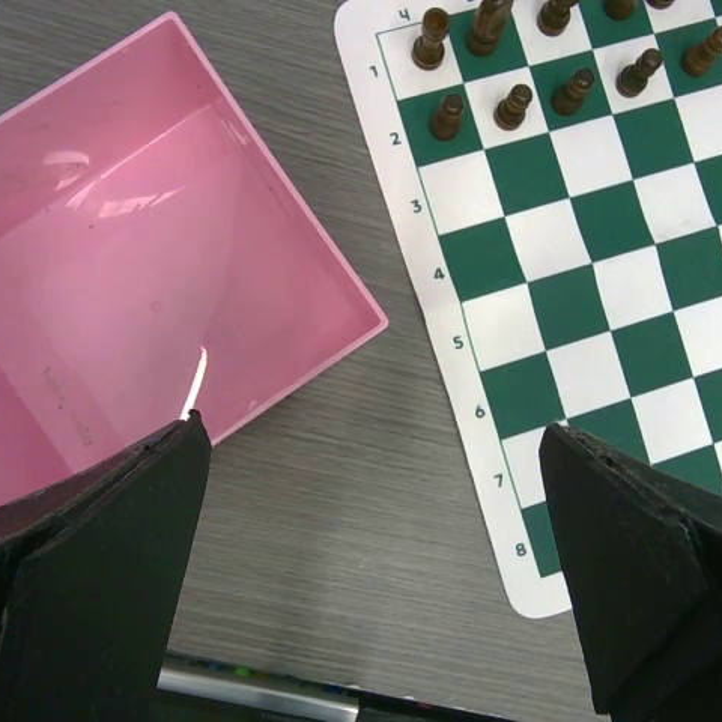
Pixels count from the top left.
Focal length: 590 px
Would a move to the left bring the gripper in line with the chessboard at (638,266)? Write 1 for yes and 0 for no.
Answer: 0
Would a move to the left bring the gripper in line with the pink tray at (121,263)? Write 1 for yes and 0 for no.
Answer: 1
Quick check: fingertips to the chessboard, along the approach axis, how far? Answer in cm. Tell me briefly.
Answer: Around 15.6 cm forward.
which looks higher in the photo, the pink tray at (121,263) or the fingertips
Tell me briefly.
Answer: The pink tray at (121,263) is higher in the photo.
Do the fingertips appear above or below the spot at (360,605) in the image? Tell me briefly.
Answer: In the image, the fingertips are above the spot at (360,605).
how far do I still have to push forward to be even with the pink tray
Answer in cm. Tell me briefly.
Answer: About 14.3 cm along the axis.
